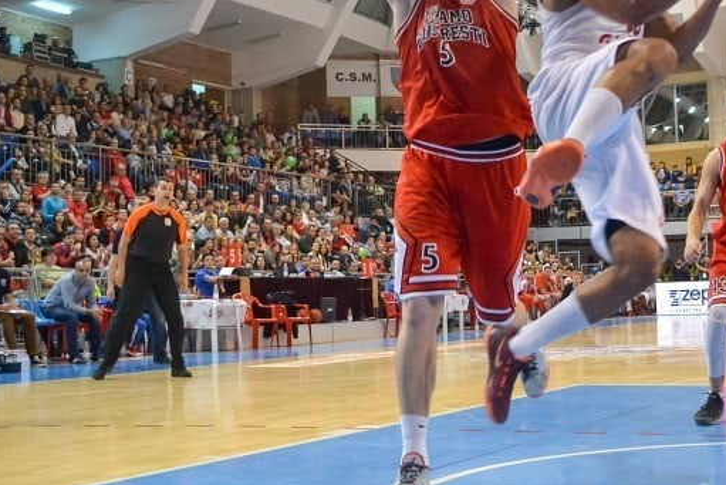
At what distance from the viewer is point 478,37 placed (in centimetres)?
413

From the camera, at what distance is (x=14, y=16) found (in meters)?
29.7

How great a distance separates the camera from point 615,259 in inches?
150

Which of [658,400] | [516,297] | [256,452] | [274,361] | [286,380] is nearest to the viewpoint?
[516,297]

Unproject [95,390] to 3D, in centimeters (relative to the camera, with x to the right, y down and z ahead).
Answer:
(-237, 131, 983)

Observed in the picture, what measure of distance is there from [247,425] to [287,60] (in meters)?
28.9

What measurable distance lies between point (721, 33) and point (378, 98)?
1238 cm

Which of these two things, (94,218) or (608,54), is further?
(94,218)

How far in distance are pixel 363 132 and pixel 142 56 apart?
308 inches

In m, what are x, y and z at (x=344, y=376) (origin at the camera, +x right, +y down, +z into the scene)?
(-0.17, 1.31, 10.54)

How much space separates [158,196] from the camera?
36.4ft

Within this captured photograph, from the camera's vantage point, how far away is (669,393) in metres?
7.42

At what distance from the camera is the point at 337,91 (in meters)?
37.2

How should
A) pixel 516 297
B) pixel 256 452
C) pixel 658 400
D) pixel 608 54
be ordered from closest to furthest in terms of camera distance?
pixel 608 54, pixel 516 297, pixel 256 452, pixel 658 400

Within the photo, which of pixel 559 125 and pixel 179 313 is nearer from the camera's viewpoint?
pixel 559 125

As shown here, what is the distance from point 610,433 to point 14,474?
2855 mm

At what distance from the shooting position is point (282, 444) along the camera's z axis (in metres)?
5.52

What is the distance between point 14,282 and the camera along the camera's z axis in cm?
1526

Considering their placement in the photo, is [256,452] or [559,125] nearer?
[559,125]

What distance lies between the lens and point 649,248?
12.2ft

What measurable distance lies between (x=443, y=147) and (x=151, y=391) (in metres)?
5.91

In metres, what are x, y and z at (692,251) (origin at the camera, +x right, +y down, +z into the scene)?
(1.87, 0.05, 5.90)

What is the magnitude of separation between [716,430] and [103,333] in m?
11.4
